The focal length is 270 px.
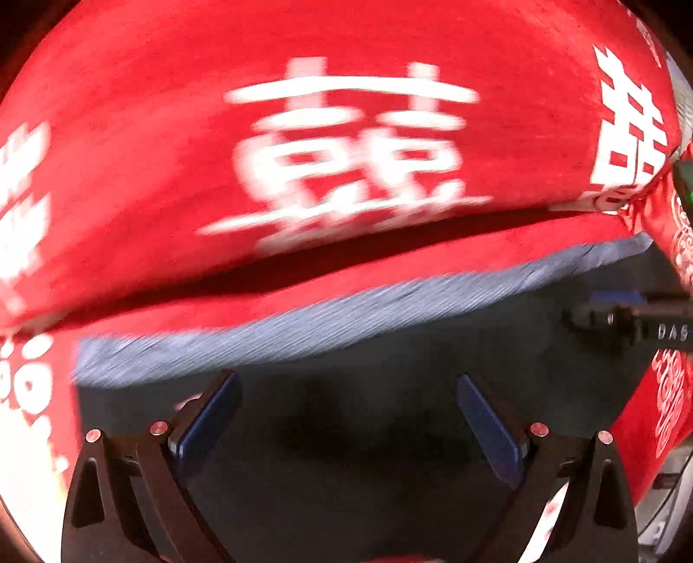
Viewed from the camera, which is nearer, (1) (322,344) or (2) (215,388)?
(2) (215,388)

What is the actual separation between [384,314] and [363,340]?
0.02m

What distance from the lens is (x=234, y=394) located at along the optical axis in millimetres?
107

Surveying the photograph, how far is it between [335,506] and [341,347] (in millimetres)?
94

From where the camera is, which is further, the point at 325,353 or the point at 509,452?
the point at 325,353

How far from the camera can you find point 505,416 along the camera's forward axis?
0.241 ft

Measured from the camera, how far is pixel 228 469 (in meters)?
0.12

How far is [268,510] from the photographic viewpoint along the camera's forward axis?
107mm

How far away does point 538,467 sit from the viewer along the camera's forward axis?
47mm

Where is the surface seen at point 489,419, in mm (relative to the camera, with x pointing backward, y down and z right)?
(-79, 45, 51)

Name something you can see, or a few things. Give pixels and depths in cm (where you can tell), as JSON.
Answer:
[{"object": "red blanket", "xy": [346, 165]}, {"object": "black pants", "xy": [355, 434]}, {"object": "grey patterned waistband", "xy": [346, 320], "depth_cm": 15.8}]

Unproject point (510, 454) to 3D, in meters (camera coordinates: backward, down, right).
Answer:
(-0.060, 0.050, 0.051)

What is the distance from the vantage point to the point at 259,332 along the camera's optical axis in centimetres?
15.1

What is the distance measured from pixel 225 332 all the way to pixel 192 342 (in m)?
0.03

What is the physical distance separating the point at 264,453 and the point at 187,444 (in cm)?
7.6

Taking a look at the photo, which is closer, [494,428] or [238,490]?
[494,428]

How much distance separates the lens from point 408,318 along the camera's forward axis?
161mm

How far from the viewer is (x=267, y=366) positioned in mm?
153
